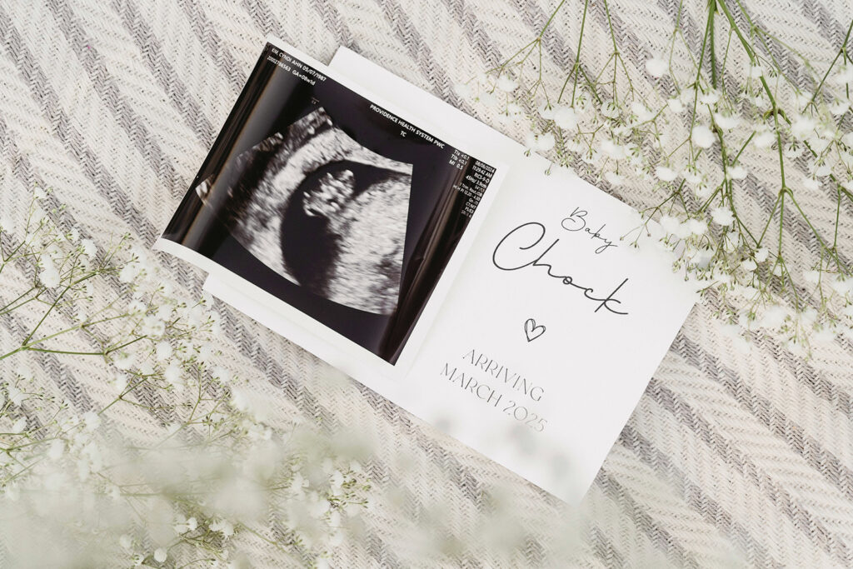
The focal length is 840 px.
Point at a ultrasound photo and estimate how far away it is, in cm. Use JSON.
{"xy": [328, 204], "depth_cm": 36.8}
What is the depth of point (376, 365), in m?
0.370
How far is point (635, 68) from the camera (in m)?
0.365
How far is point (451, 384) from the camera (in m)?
0.372
